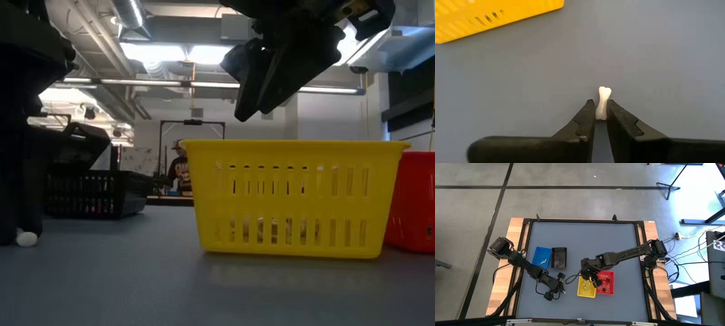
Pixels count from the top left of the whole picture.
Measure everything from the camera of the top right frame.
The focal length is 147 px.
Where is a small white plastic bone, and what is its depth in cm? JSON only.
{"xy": [603, 101], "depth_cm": 10.5}
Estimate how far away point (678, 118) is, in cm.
10.3
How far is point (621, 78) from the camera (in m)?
0.11
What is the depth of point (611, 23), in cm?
13.3
